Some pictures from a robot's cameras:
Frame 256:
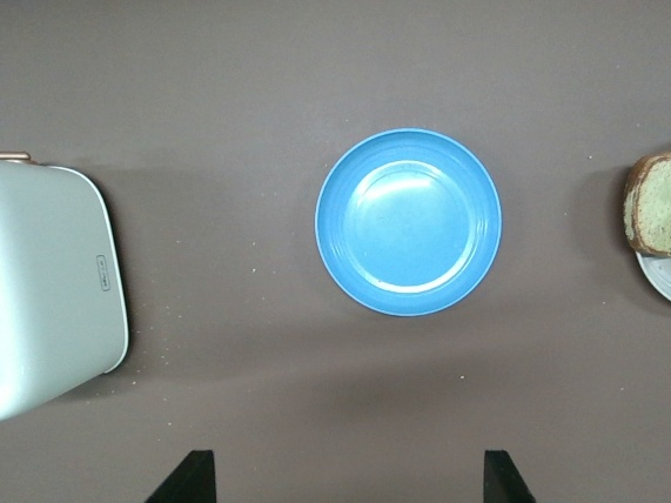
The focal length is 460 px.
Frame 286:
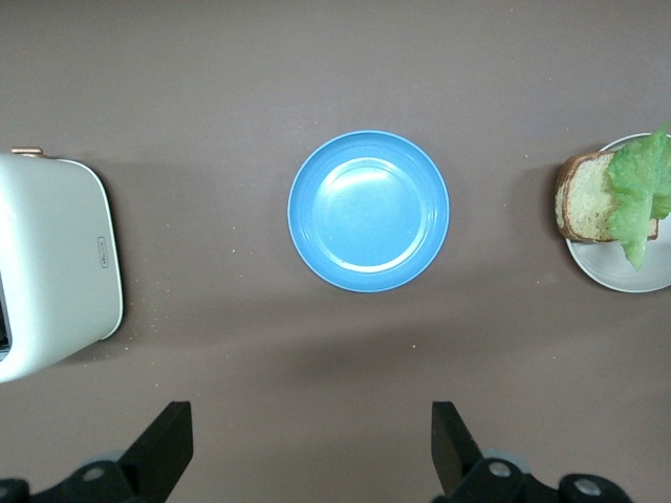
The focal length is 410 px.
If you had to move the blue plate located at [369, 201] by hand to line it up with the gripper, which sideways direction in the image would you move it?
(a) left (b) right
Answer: a
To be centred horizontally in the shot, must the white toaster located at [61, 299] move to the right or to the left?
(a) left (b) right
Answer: b
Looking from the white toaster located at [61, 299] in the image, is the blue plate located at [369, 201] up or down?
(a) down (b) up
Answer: b
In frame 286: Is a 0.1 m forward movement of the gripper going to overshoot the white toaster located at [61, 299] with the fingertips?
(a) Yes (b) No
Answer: b
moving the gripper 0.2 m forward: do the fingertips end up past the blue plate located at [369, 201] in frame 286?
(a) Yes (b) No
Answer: b
